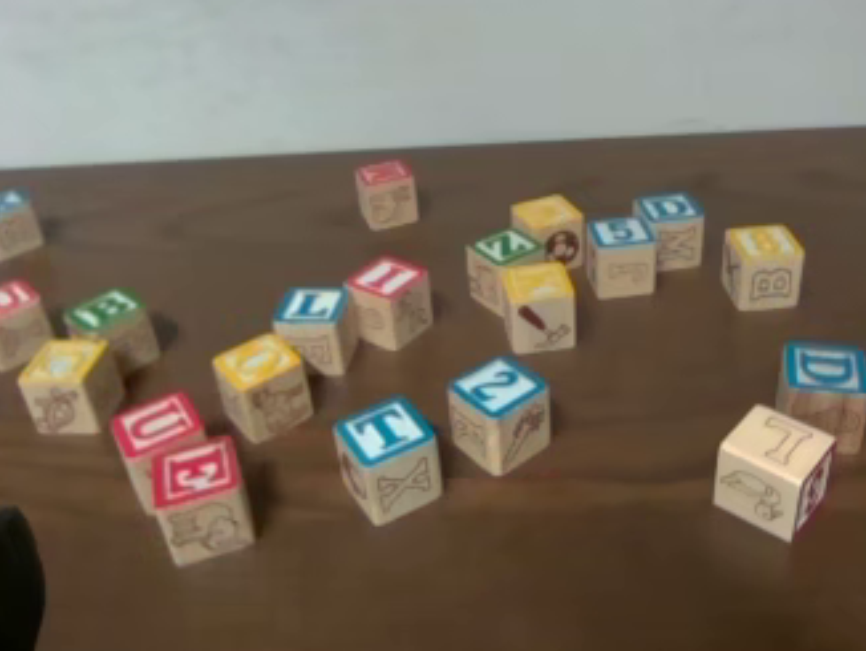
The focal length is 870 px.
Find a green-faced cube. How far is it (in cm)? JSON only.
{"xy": [503, 251], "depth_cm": 42.8}
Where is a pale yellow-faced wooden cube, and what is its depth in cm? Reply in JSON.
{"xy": [70, 378], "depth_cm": 36.5}
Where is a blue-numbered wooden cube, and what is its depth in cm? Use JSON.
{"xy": [383, 437], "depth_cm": 31.8}
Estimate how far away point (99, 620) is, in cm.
29.6
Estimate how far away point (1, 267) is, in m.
0.52
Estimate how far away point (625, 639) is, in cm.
27.5
